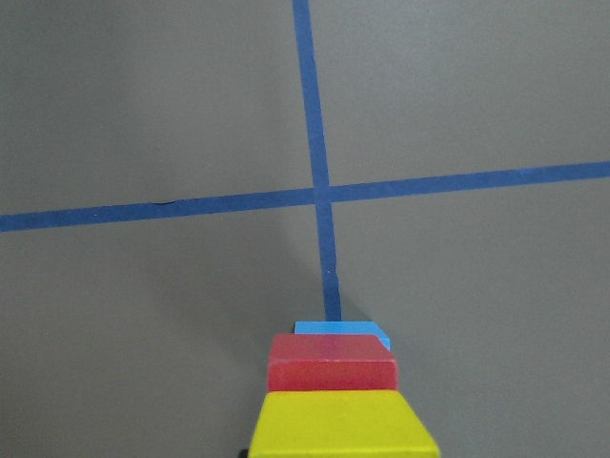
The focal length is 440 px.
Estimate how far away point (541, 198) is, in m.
0.270
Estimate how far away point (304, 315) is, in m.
0.267
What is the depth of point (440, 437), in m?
0.267
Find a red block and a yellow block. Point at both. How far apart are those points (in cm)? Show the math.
Red block: pixel (333, 362), depth ≈ 17.1 cm
Yellow block: pixel (342, 425), depth ≈ 13.8 cm
Difference in the image plane ≈ 1.0 cm
Depth difference = 17.1 - 13.8 = 3.3 cm
Distance = √(difference in the image plane² + depth difference²) = √(1.0² + 3.3²) = 3.4 cm
